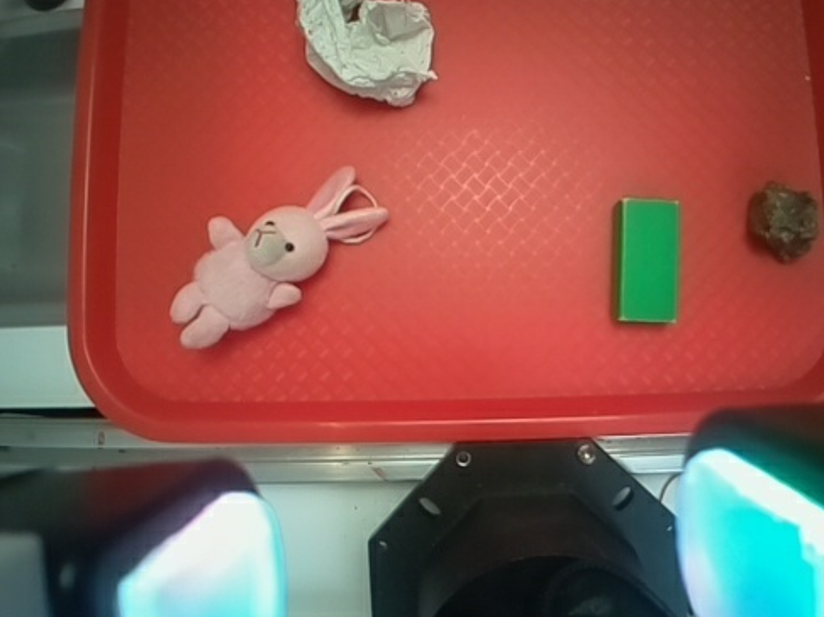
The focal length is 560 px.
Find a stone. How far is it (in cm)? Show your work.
Location: (785, 222)
Endpoints: (757, 191), (811, 245)
Size in the image = √((811 - 757)² + (245 - 191)²) = 76 px
True size ≈ 3.9 cm
Distance = focal length · true size / size in the image = 560 · 3.9 / 76 = 28.7 cm
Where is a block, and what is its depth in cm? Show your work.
Location: (648, 258)
Endpoints: (644, 322), (649, 199)
Size in the image = √((649 - 644)² + (322 - 199)²) = 123 px
True size ≈ 6.2 cm
Distance = focal length · true size / size in the image = 560 · 6.2 / 123 = 28.2 cm
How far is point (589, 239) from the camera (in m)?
0.293
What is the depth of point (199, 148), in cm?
28.9
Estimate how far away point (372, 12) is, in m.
0.277
